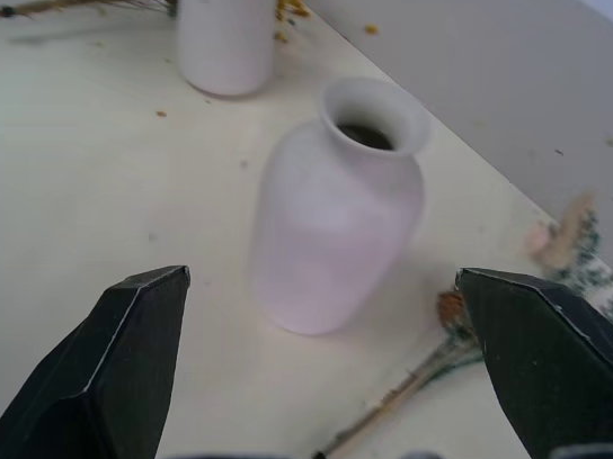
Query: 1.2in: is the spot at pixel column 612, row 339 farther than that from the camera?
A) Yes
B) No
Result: A) Yes
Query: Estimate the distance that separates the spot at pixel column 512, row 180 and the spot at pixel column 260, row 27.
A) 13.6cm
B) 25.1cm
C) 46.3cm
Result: B) 25.1cm
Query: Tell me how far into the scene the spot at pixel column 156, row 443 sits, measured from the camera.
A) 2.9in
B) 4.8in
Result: A) 2.9in
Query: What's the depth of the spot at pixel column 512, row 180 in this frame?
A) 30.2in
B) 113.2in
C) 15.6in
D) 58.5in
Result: C) 15.6in
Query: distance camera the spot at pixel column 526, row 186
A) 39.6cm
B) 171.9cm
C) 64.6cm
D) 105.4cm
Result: A) 39.6cm
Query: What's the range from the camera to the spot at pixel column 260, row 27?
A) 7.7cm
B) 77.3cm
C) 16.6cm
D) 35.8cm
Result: D) 35.8cm
